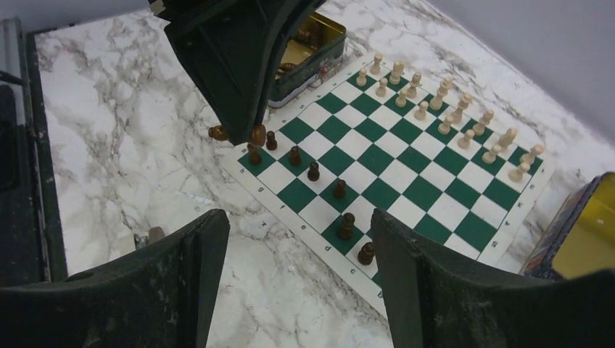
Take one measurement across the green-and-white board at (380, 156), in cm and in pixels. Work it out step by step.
Real size ≈ 33.5 cm
Edge pixels: (311, 92), (495, 263)
Size in the image = √((495 - 311)² + (263 - 92)²) = 251 px
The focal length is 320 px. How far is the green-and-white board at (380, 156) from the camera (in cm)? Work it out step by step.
Depth = focal length × real size / size in the image = 320 × 33.5 / 251 = 42.7 cm
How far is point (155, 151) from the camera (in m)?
0.424
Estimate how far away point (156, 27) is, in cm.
57.2
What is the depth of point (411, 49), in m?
0.558
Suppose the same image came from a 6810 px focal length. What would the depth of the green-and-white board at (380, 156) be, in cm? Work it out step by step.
Depth = focal length × real size / size in the image = 6810 × 33.5 / 251 = 908.9 cm
